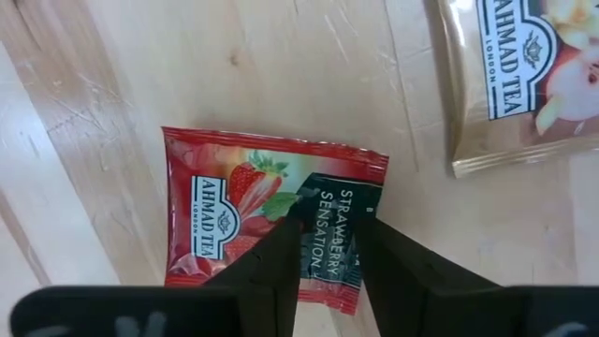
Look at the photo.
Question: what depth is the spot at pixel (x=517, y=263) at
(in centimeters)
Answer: Around 9.7 cm.

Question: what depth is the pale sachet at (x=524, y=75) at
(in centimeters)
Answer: Roughly 7.7 cm.

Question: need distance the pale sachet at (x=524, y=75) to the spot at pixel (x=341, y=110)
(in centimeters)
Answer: They're about 4.8 cm apart.

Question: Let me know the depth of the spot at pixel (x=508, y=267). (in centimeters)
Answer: 9.8 cm from the camera.

